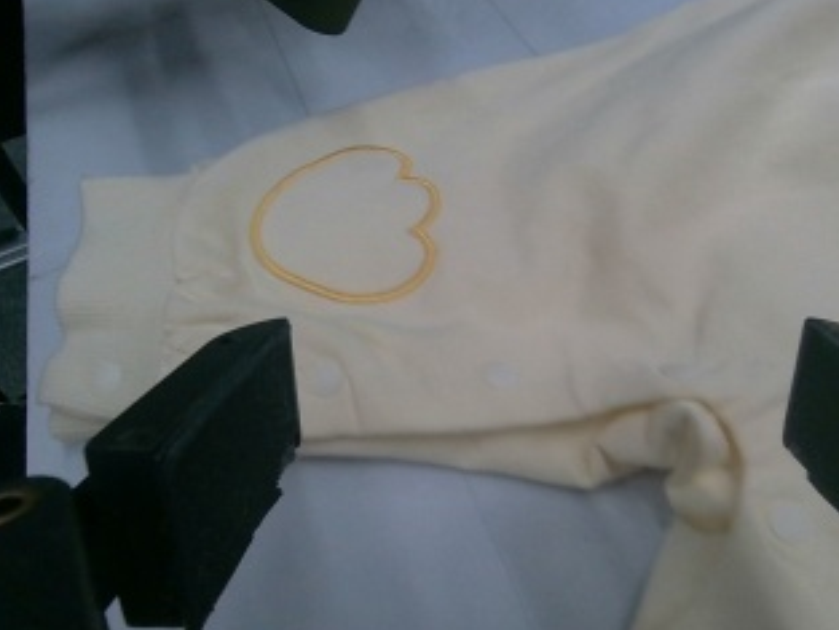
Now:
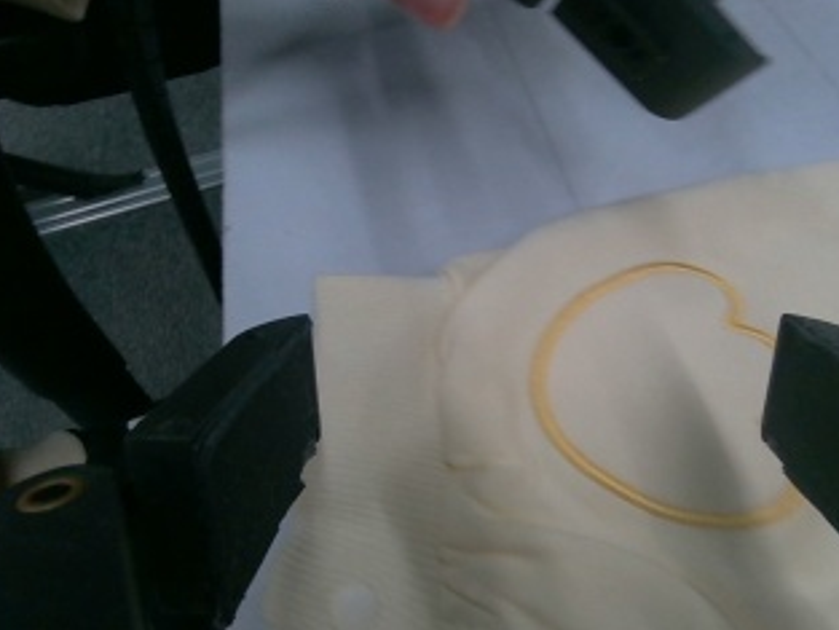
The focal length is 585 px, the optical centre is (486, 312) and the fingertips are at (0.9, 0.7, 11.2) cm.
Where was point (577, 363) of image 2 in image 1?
[285, 215]
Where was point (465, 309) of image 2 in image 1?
[198, 185]
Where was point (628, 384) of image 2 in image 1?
[321, 224]
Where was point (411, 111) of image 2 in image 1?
[185, 78]
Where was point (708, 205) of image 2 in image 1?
[395, 105]
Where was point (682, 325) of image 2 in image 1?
[365, 184]
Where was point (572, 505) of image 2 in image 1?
[273, 301]
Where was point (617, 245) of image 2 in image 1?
[323, 138]
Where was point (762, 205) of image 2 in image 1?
[433, 101]
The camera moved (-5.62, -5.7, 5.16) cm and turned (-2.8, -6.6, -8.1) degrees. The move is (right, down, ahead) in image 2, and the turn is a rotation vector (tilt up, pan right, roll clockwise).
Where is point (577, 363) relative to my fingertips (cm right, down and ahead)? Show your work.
Same point in image 1: (285, 215)
Lens distortion: small
Without the rotation = (285, 215) rotated by (2.8, 6.6, 8.1) degrees = (373, 167)
Shift in x = 373 - 577 = -204 px
Pixels from centre = 373 - 486 = -113 px
Depth = (focal length × move right - pixels from centre × move ahead) / shift = (585 × (-5.62) - (-113) × 5.16) / (-204) = (-3287.7 - (-583.08)) / (-204) = -2704.62 / (-204) = 13.3 cm
Right of the camera = (x - centre x) × depth / focal length = (577 - 486) × 13.3 / 585 = 2.1 cm
Down from the camera = (y - centre y) × depth / focal length = (363 - 312) × 13.3 / 585 = 1.2 cm
Offset = (right, down, depth) - fingertips = (2.1, 1.2, 13.3) - (0.9, 0.7, 11.2) = (1.2, 0.5, 2.1) cm
Would closing now pinch that exact spot? no
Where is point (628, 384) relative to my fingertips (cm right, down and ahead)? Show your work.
Same point in image 1: (321, 224)
Lens distortion: small
Without the rotation = (321, 224) rotated by (2.8, 6.6, 8.1) degrees = (406, 180)
Shift in x = 406 - 628 = -222 px
Pixels from centre = 406 - 486 = -80 px
Depth = (focal length × move right - pixels from centre × move ahead) / shift = (585 × (-5.62) - (-80) × 5.16) / (-222) = (-3287.7 - (-412.8)) / (-222) = -2874.9 / (-222) = 13.0 cm
Right of the camera = (x - centre x) × depth / focal length = (628 - 486) × 13.0 / 585 = 3.2 cm
Down from the camera = (y - centre y) × depth / focal length = (384 - 312) × 13.0 / 585 = 1.6 cm
Offset = (right, down, depth) - fingertips = (3.2, 1.6, 13.0) - (0.9, 0.7, 11.2) = (2.3, 0.9, 1.8) cm
Would closing now pinch that exact spot? maybe
